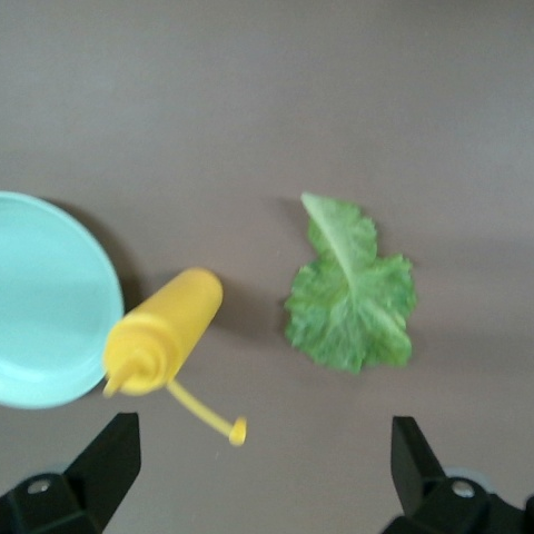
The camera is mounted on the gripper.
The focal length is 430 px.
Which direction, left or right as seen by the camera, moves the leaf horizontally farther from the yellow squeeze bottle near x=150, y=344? right
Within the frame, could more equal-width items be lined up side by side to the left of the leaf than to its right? yes
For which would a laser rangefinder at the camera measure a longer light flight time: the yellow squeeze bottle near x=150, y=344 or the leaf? the leaf
